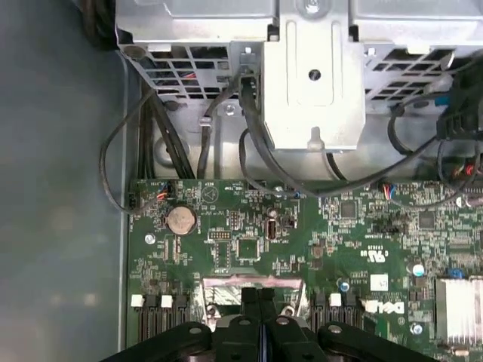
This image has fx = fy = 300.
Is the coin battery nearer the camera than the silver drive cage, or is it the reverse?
The silver drive cage is the nearer one.
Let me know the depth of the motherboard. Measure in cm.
Roughly 22.1 centimetres.
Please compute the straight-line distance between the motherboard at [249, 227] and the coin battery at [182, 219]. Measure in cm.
Around 4.9 centimetres, point to point.
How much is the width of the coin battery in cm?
2.0 centimetres or so.
